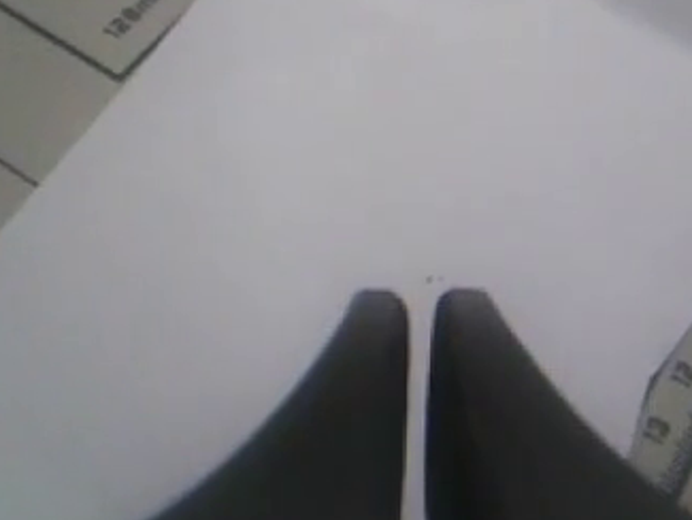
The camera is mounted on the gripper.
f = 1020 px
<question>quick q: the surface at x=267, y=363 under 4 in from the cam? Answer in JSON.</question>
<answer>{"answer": false}</answer>
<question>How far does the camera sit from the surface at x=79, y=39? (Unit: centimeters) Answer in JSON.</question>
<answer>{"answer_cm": 18}</answer>
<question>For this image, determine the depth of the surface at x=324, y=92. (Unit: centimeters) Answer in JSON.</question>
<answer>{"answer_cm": 17}</answer>
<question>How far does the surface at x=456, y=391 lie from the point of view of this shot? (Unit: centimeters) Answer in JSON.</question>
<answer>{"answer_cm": 9}</answer>
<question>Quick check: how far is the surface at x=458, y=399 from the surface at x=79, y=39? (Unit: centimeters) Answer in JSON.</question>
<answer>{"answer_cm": 11}</answer>
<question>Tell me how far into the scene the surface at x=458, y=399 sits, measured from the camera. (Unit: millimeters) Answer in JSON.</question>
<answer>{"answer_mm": 91}</answer>
